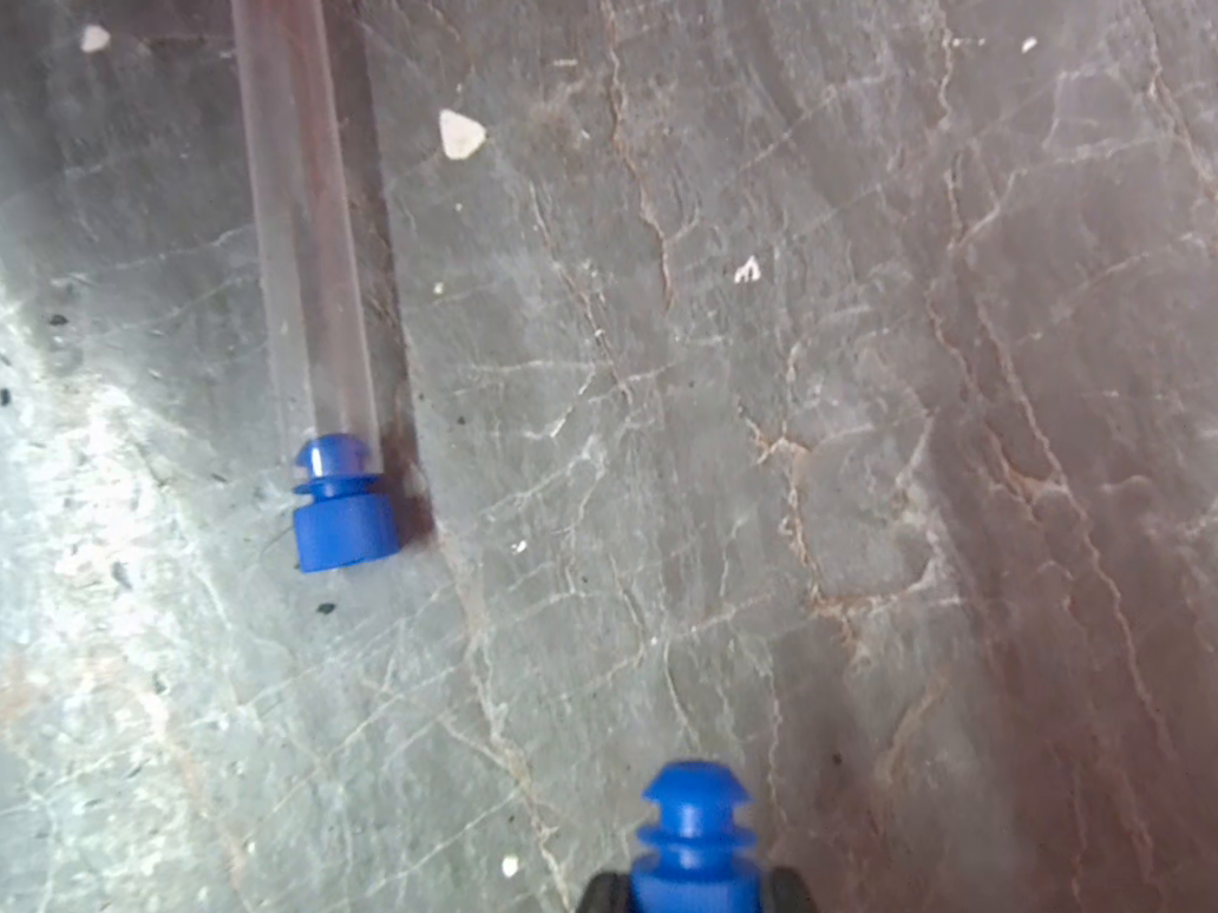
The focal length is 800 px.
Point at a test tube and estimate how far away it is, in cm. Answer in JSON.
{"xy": [307, 258], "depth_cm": 14.2}
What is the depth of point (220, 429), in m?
0.140
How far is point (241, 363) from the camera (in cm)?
14.1
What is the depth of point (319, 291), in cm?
14.2
